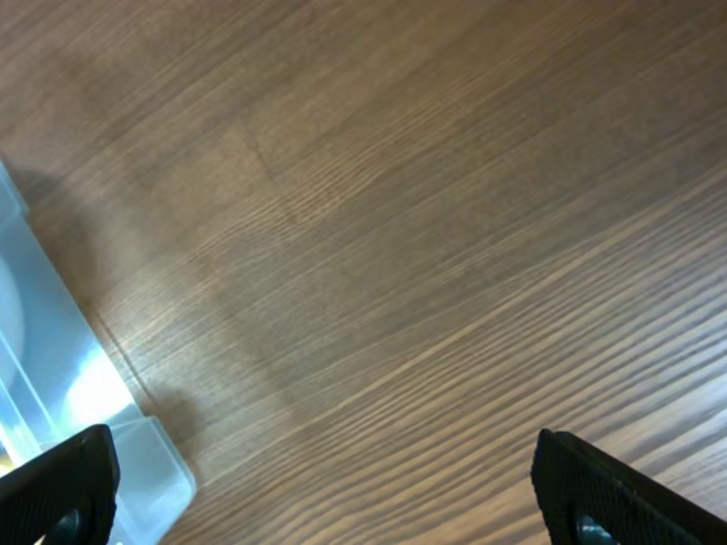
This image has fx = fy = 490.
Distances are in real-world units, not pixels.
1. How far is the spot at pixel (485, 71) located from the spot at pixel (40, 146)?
Best guess: 14.2 inches.
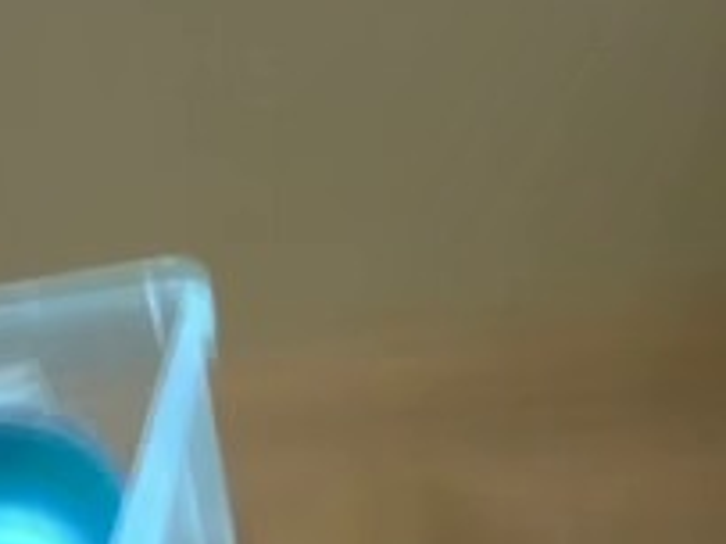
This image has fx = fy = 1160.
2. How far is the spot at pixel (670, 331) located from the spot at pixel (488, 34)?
Best guess: 7.8 inches.
